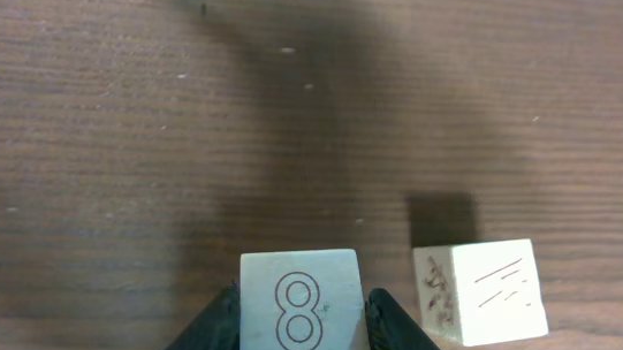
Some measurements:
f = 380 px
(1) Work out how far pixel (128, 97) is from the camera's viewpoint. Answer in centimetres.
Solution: Approx. 13.9 centimetres
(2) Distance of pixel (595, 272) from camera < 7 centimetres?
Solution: No
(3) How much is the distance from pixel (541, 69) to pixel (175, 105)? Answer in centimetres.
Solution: Approx. 16.9 centimetres
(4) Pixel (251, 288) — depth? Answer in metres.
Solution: Approx. 0.091 metres
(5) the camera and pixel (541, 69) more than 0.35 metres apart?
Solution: No
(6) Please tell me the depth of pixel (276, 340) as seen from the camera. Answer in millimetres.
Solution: Approx. 86 millimetres
